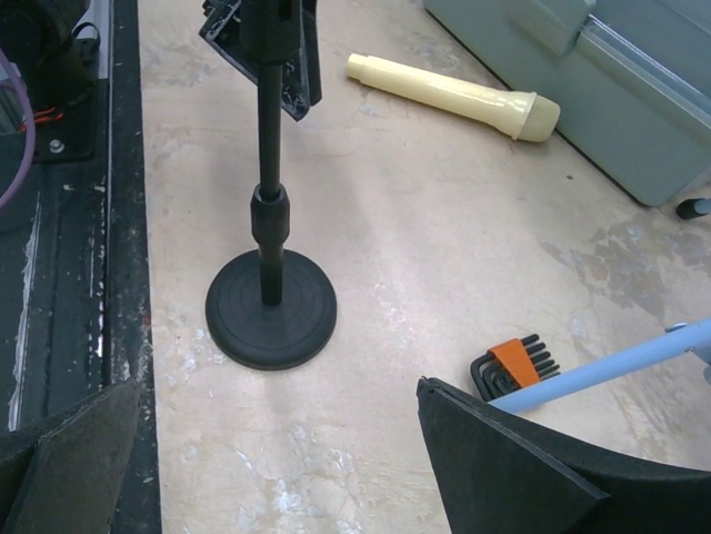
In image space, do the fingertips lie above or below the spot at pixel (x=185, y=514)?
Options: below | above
above
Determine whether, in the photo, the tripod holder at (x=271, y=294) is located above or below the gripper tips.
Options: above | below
above
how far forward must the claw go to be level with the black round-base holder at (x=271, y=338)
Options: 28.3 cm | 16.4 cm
16.4 cm
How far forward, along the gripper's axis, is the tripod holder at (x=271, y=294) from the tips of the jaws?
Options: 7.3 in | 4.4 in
7.3 in
